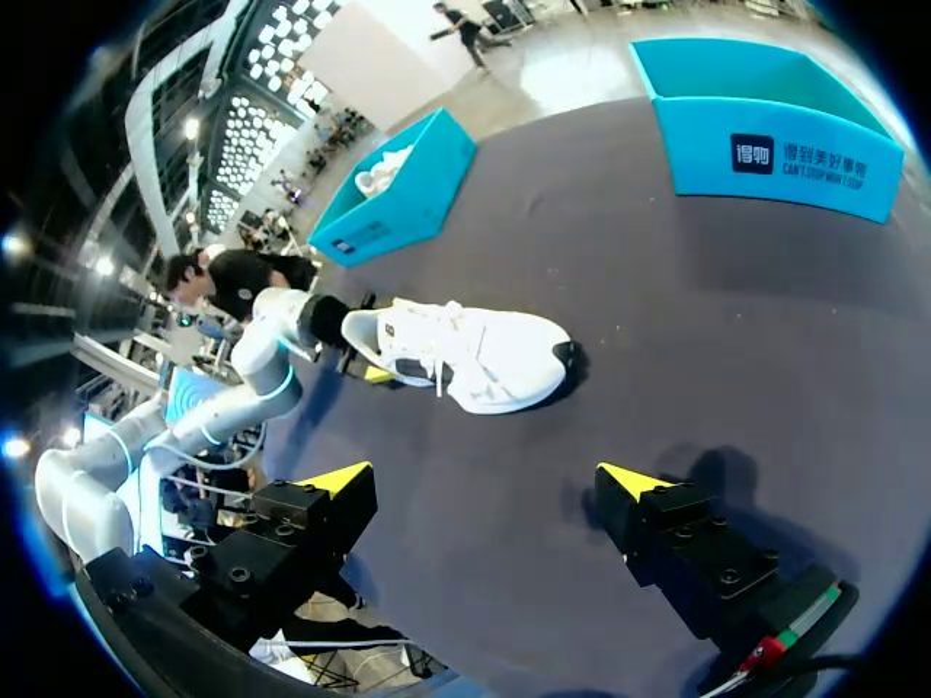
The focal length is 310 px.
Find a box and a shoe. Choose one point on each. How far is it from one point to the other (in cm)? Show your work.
Box: at (360, 229), depth ~ 55.4 cm
Shoe: at (499, 362), depth ~ 28.1 cm
Gap in the image plane ~ 38.4 cm
Depth gap = 55.4 - 28.1 = 27.3 cm
Straight-line distance = sqrt(gap in the image plane**2 + depth gap**2) = sqrt(38.4**2 + 27.3**2) = 47.1 cm
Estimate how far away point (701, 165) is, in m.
0.23
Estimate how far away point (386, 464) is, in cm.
41.0
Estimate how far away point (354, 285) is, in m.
0.68
